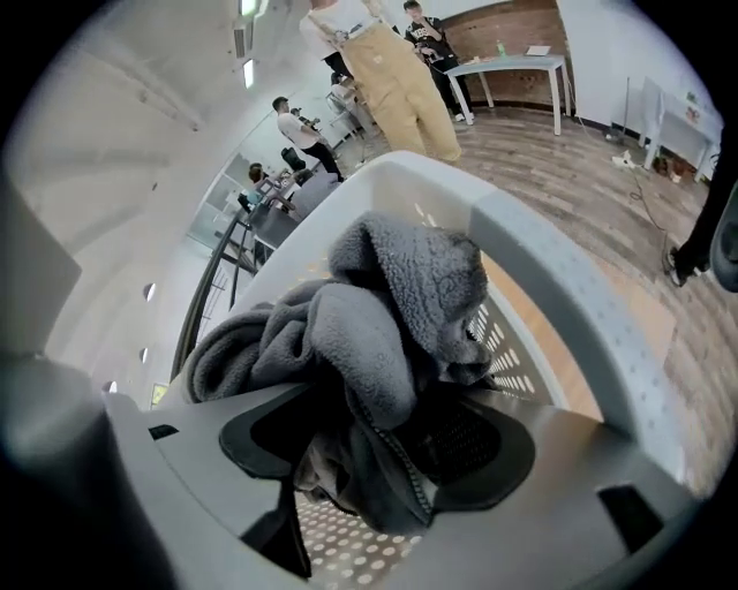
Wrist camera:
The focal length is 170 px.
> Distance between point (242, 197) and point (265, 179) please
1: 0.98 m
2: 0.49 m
1
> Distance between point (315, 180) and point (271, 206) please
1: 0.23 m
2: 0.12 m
1
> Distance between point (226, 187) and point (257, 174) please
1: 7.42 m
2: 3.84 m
2
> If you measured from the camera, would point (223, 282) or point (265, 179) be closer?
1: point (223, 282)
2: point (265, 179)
2
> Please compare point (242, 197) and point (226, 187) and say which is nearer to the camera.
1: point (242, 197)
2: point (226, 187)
1
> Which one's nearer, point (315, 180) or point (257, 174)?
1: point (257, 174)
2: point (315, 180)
2
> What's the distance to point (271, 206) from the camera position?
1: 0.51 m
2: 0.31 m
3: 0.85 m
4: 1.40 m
1
